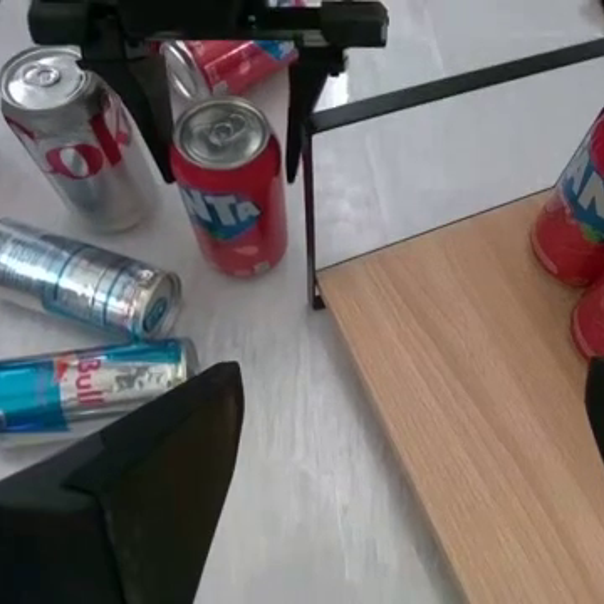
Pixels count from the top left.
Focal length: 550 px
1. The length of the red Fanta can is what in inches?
4.8
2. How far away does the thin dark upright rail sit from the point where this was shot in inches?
11.2
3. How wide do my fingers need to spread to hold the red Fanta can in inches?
2.4
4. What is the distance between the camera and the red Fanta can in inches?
11.9
